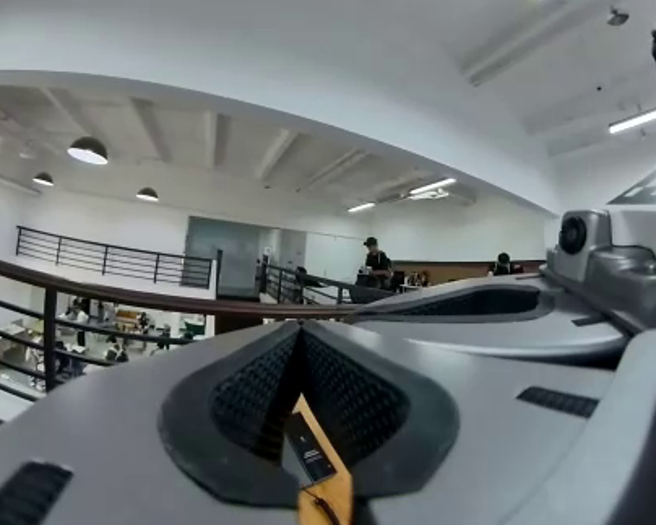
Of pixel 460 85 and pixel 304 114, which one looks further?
pixel 460 85

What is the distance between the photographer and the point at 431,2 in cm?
122.4

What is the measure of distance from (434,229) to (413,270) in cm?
103.6

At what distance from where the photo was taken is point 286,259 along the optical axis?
6452mm

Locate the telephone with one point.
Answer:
(310,449)

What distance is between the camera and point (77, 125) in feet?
8.784

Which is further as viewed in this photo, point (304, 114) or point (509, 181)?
point (509, 181)

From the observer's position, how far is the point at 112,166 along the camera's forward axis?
414.1cm

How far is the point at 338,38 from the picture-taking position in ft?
4.158

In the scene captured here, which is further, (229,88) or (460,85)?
(460,85)

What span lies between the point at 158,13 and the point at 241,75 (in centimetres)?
70.6

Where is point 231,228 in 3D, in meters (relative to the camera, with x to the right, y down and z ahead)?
(-2.432, -0.800, 5.856)

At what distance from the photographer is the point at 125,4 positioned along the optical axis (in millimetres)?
630

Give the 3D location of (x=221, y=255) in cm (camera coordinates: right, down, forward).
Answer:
(-255.1, -8.7, 563.5)

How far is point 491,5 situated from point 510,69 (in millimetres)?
779

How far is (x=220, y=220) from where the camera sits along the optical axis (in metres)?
5.523

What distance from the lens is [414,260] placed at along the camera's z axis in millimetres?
5460

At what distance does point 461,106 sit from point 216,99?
6.963ft
